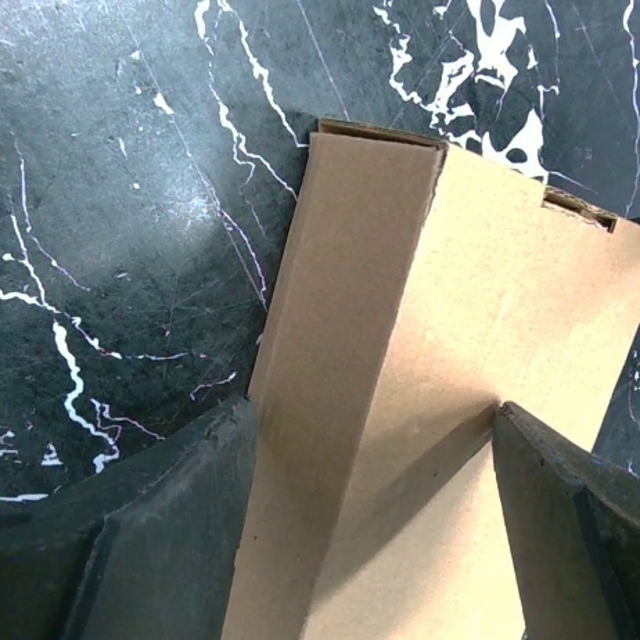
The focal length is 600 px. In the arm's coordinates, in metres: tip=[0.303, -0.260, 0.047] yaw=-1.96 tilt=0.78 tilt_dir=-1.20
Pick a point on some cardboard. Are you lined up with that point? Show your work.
Cardboard: at (463, 290)
Going straight down, the gripper lands at: (371, 409)
Gap right in the picture ≈ 0.008 m
Gap up in the picture ≈ 0.035 m
Picture right, in the arm's axes = (cos(yaw), sin(yaw)) = (cos(-1.96), sin(-1.96)) = (-0.379, -0.925)
Picture up, in the arm's axes = (-sin(yaw), cos(yaw)) = (0.925, -0.379)
Move = gap right × picture right + gap up × picture up = 0.008 × (-0.379, -0.925) + 0.035 × (0.925, -0.379) = (0.029, -0.021) m
Goal = tip + move = (0.303, -0.260) + (0.029, -0.021) = (0.332, -0.281) m
Length of the move = √(0.029² + (-0.021)²) = 0.036 m
Lined up (within 0.02 m)? 0.036 ≥ 0.02, so no
